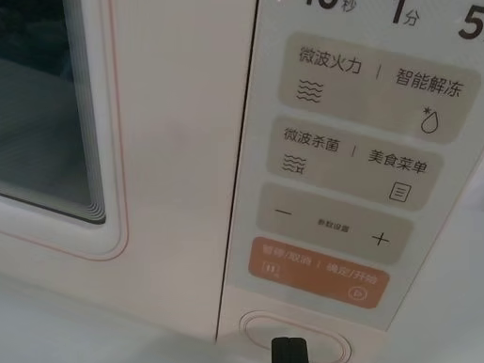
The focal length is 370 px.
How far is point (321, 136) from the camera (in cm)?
12.6
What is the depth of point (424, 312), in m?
0.278
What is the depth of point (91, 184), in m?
0.170
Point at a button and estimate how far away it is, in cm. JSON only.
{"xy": [330, 349], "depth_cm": 18.5}
